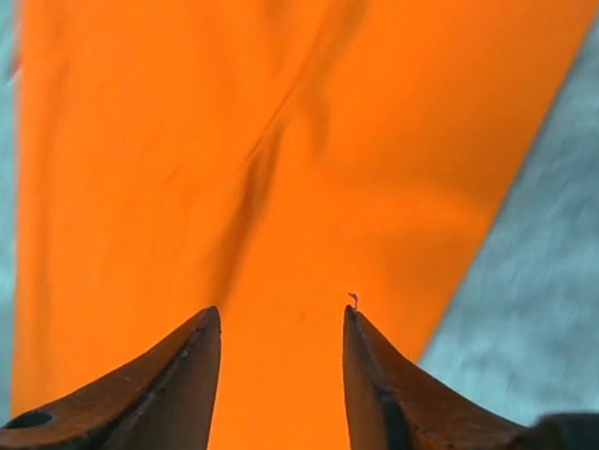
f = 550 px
Is the t-shirt at (260, 107) farther from the camera than the spot at pixel (96, 351), or is it the other way around? The spot at pixel (96, 351)
Is the spot at pixel (300, 431) farther from the camera than the spot at pixel (174, 429), or is it the other way around? The spot at pixel (300, 431)
Is the spot at pixel (491, 151) farther from the camera than the spot at pixel (451, 326), or is it the other way around? The spot at pixel (451, 326)
Is the spot at pixel (581, 222) farther from the camera than the spot at pixel (31, 21), or is it the other way around? The spot at pixel (31, 21)
